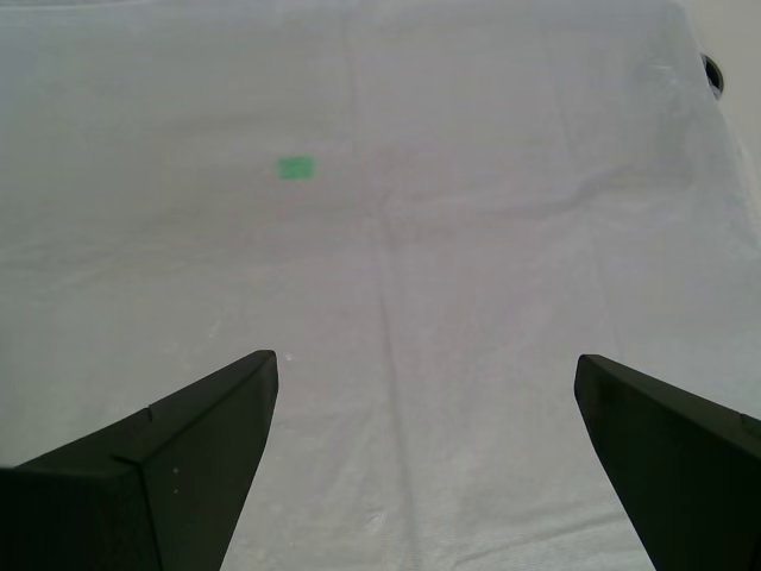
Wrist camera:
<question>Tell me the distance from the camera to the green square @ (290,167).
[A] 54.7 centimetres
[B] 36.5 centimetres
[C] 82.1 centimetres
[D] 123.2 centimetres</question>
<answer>[B] 36.5 centimetres</answer>
